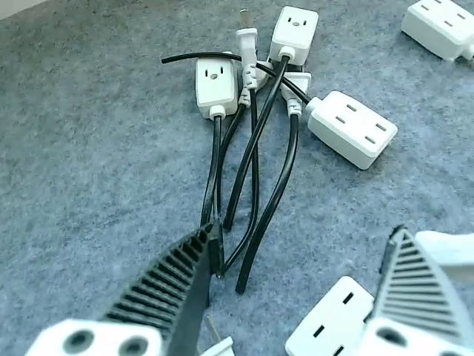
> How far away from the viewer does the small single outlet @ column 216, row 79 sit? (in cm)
24.7cm
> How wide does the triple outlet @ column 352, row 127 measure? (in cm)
3.3cm
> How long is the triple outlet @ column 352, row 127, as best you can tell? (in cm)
5.5cm
